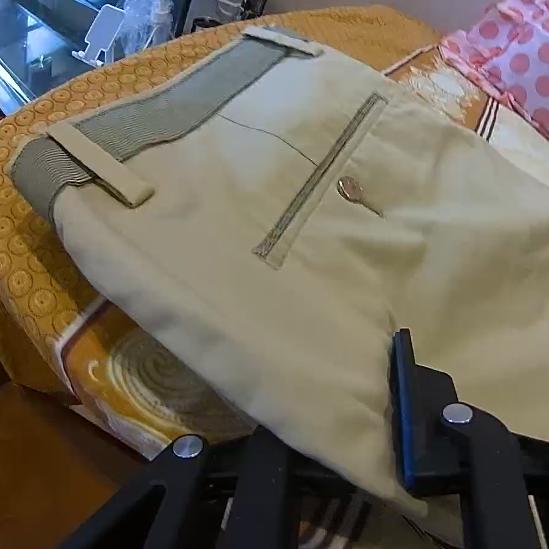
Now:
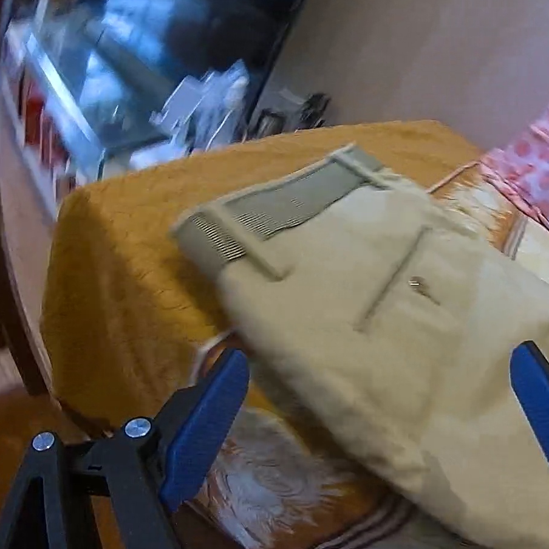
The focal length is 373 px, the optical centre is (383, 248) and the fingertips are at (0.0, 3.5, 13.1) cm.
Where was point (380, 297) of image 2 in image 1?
[295, 211]
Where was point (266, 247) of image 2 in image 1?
[127, 167]
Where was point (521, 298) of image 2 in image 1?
[501, 195]
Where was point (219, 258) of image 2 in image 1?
[53, 187]
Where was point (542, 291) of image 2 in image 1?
[527, 185]
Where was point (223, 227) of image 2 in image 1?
[66, 150]
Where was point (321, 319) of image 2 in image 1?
[206, 251]
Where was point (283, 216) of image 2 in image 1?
[161, 125]
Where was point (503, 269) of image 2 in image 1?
[477, 154]
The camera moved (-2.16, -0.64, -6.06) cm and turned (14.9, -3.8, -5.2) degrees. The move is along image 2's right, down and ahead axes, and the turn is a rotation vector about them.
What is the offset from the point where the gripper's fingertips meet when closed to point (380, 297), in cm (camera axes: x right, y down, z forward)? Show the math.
Match in image 1: (295, 211)
Lens distortion: small
Corrected for the turn = (295, 211) rotated by (-14.9, 3.8, 5.2) degrees = (320, 302)
Shift in x = 320 - 380 = -60 px
Pixels from centre = 320 - 383 = -63 px
Depth = (focal length * move right - pixels from centre * move ahead) / shift = (373 * (-2.16) - (-63) * (-6.06)) / (-60) = (-805.68 - 381.78) / (-60) = -1187.46 / (-60) = 19.8 cm
Right of the camera = (x - centre x) * depth / focal length = (380 - 383) * 19.8 / 373 = -0.2 cm
Down from the camera = (y - centre y) * depth / focal length = (297 - 248) * 19.8 / 373 = 2.6 cm
From the fingertips = (right, down, depth) - fingertips = (-0.2, 2.6, 19.8) - (0.0, 3.5, 13.1) = (-0.2, -0.9, 6.7) cm
Is that point where the fingertips would close? no
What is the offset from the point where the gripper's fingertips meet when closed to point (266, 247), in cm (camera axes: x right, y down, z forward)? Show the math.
Match in image 1: (127, 167)
Lens distortion: too large to triangulate
Depth ~ 16.5 cm
Right of the camera = (x - centre x) * depth / focal length = (266 - 383) * 16.5 / 373 = -5.2 cm
Down from the camera = (y - centre y) * depth / focal length = (247 - 248) * 16.5 / 373 = 0.0 cm
From the fingertips = (right, down, depth) - fingertips = (-5.2, 0.0, 16.5) - (0.0, 3.5, 13.1) = (-5.2, -3.5, 3.4) cm
Is that point where the fingertips would close? no
